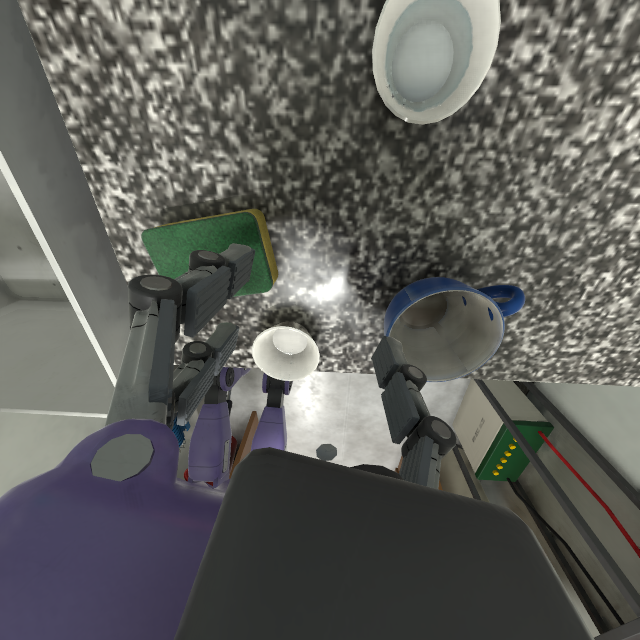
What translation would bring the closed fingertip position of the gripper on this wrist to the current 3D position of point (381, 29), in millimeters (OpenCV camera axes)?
(39, -170, -16)

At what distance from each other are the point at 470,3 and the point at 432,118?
0.053 meters

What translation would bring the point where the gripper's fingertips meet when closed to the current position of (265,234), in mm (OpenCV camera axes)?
(-40, -82, 56)

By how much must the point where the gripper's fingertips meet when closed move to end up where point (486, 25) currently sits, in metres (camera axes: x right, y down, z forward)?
(0.097, -0.172, -0.017)

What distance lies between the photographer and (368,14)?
0.155 meters

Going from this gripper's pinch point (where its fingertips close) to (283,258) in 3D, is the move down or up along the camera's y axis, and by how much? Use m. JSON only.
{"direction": "up", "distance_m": 0.068}

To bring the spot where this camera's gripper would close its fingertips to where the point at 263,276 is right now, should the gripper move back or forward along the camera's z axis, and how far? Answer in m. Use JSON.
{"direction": "forward", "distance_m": 0.055}

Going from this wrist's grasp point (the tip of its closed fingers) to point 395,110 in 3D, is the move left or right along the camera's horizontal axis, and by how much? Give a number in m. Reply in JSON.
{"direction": "right", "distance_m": 0.051}

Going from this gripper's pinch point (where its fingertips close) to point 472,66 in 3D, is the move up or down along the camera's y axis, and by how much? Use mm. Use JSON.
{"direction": "up", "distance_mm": 161}

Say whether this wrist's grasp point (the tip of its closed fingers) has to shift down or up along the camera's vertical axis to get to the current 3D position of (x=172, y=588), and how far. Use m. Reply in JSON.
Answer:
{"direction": "down", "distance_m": 0.019}

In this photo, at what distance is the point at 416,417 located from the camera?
0.361 ft

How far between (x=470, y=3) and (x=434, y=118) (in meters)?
0.053

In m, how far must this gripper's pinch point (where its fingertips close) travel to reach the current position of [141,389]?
0.106

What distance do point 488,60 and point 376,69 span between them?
0.062m

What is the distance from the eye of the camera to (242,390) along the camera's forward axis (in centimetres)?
152.1

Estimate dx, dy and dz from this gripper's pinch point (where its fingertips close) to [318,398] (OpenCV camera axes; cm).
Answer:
(-0.4, 46.5, 136.7)

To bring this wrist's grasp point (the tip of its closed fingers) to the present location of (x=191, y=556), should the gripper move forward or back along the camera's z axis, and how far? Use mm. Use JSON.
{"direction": "back", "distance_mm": 123}

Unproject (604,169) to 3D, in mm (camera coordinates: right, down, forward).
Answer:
(212, -112, 187)

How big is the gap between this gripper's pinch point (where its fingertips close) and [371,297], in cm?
11.4

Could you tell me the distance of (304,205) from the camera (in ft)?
0.688
